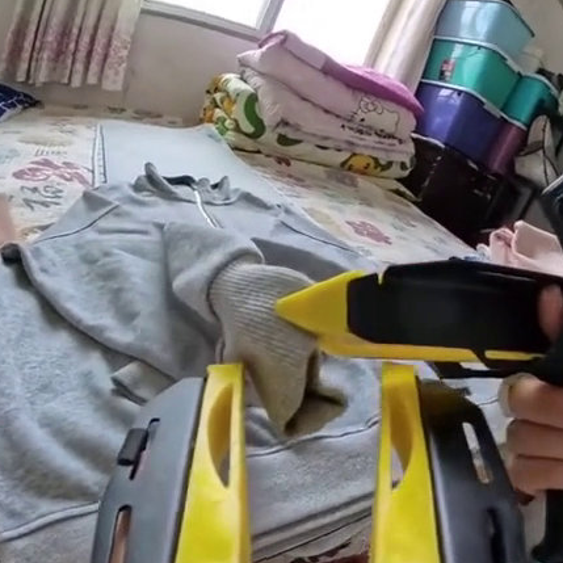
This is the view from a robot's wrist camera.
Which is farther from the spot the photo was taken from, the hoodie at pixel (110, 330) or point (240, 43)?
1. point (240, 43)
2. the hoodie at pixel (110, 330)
1.
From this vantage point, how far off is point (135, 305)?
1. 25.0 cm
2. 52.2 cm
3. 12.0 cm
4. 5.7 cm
2.
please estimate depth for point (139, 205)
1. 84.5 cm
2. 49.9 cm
1.
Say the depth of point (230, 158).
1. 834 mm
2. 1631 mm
2.
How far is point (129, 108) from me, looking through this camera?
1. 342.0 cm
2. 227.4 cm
2.
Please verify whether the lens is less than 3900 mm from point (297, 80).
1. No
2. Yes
2.
